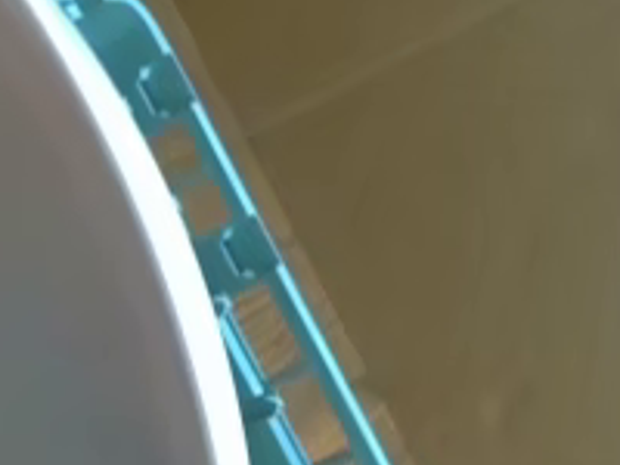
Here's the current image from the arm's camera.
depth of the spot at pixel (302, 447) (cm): 53.8
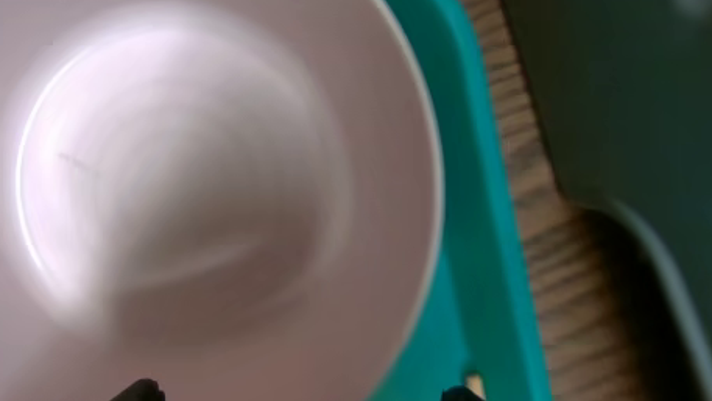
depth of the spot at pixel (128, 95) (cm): 12.8
